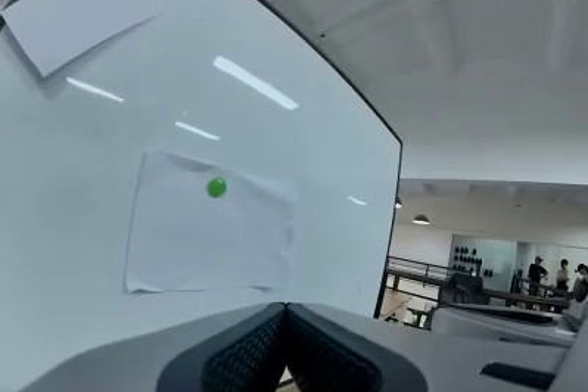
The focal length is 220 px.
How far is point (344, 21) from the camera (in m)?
2.25
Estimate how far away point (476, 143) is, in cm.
231.5
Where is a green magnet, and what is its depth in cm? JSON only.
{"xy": [215, 187], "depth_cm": 35.4}
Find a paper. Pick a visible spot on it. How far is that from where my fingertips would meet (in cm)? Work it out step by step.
Where the fingertips would meet: at (308, 294), depth ≈ 11.0 cm
Paper: at (208, 243), depth ≈ 34.4 cm
Forward = object depth − fingertip depth = 34.4 − 11.0 = 23.4 cm
Right of the fingertips ≈ -14.6 cm
Down from the fingertips ≈ 3.0 cm
Total distance = √(forward² + right² + down²) = √(23.4² + (-14.6)² + 3.0²) = 27.7 cm
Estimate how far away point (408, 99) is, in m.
3.12
